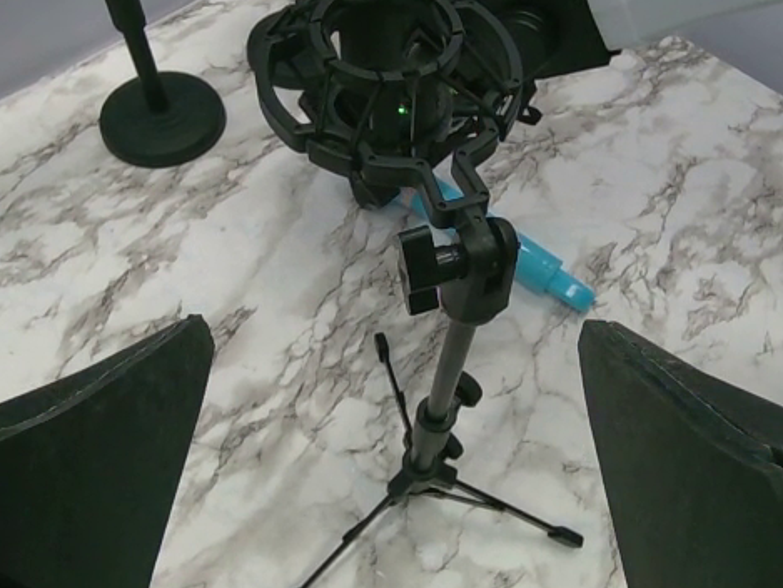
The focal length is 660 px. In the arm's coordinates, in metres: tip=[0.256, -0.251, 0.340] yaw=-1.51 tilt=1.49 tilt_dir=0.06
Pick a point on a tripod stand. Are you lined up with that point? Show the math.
Tripod stand: at (473, 273)
Going straight down, the gripper lands at: (377, 579)
Offset right in the picture ≈ 0.021 m
Offset up in the picture ≈ 0.033 m
Picture right, in the arm's axes = (cos(yaw), sin(yaw)) = (cos(-1.51), sin(-1.51)) = (0.061, -0.998)
Picture up, in the arm's axes = (-sin(yaw), cos(yaw)) = (0.998, 0.061)
Move = offset right * picture right + offset up * picture up = 0.021 * (0.061, -0.998) + 0.033 * (0.998, 0.061) = (0.034, -0.019) m
Goal = tip + move = (0.256, -0.251) + (0.034, -0.019) = (0.290, -0.270) m
Length of the move = sqrt(0.034^2 + (-0.019)^2) = 0.039 m
Lined up (within 0.02 m)? 0.039 >= 0.02, so no
